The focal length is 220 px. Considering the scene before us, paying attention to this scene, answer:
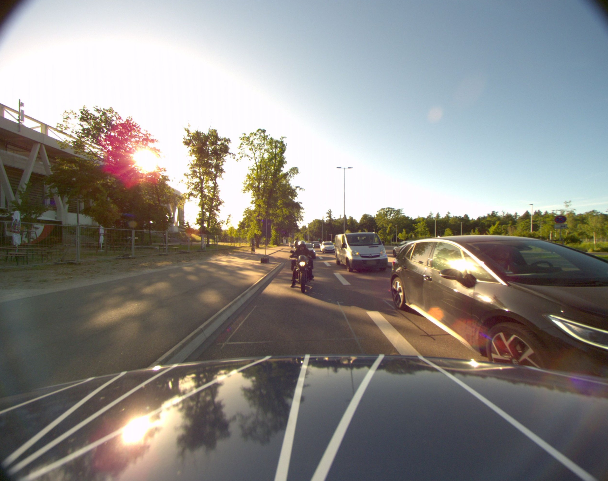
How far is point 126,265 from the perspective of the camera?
40.9ft

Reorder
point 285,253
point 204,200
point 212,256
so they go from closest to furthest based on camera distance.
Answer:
point 212,256 < point 285,253 < point 204,200

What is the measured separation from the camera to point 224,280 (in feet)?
28.4

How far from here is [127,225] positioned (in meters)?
30.7

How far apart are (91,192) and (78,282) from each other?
26.2 meters

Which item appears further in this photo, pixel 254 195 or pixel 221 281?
pixel 254 195

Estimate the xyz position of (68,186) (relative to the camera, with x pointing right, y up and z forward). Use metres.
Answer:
(-26.15, 5.96, 25.07)

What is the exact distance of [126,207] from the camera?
3015 cm

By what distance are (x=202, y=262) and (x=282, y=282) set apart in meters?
8.97

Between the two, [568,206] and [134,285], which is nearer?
[134,285]

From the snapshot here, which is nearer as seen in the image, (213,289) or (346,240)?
(213,289)

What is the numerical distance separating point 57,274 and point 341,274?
12.1m

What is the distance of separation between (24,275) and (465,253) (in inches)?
572

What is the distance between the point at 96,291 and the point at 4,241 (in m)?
23.3

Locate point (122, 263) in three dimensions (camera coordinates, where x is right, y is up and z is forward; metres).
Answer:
(-10.93, -1.38, 13.48)

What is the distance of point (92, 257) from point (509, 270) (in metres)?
23.2

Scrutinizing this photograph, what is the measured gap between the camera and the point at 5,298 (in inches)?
222

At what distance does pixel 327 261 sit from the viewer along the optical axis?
17968 millimetres

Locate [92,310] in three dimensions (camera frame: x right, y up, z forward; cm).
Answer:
(-461, -154, 487)

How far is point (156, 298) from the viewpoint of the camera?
5989mm

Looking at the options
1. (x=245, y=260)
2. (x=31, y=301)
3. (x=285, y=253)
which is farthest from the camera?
(x=285, y=253)

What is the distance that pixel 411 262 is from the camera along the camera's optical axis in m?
4.38

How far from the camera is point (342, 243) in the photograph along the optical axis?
1211 cm
